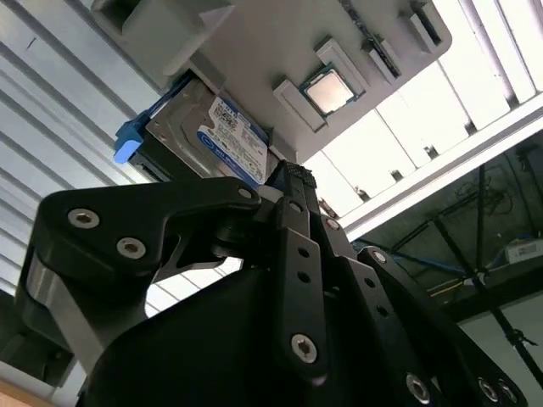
(1) What distance is there between point column 305, row 134 and point column 399, row 148?
a. 3.8in
b. 1.5in
c. 2.4in
d. 1.0in
Solution: a
(2) What distance is there between point column 223, row 25 and point column 129, row 28?
a. 11.2in
b. 5.5in
c. 22.6in
Solution: b
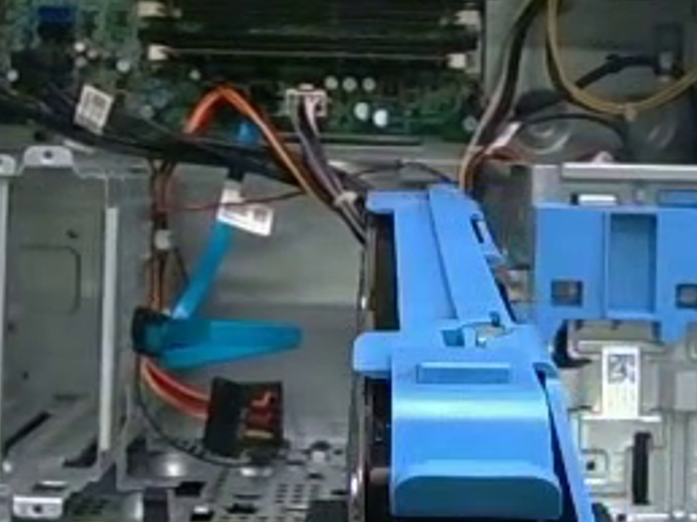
(3) What distance is there between point column 490, row 293 and point column 60, row 68?
a. 9.4in
b. 15.2in
c. 24.6in
Solution: b
(4) What distance is there between point column 55, row 439 and point column 120, row 25?
a. 7.6in
b. 4.5in
Solution: a
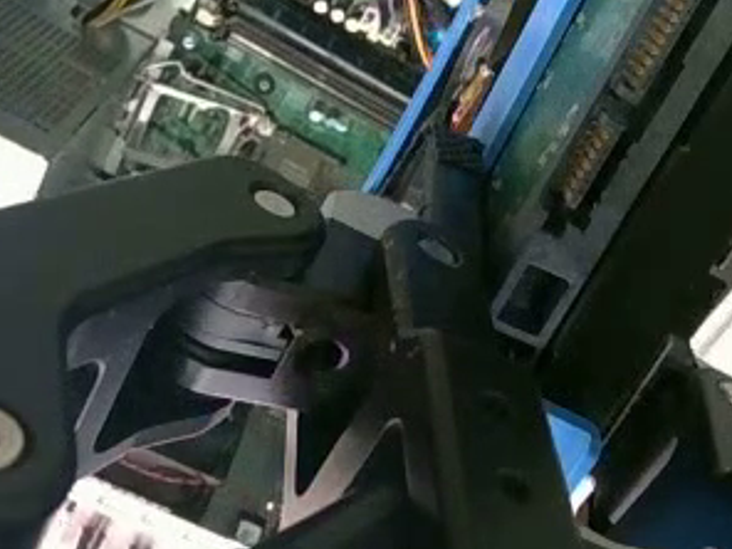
(5) What distance is there between point column 211, row 295 and point column 157, row 137?
a. 8.9in
b. 2.3in
c. 4.5in
d. 17.8in
Solution: d
(6) What distance is there between point column 552, row 139 and point column 387, row 391?
a. 0.8in
b. 1.2in
c. 1.8in
Solution: c
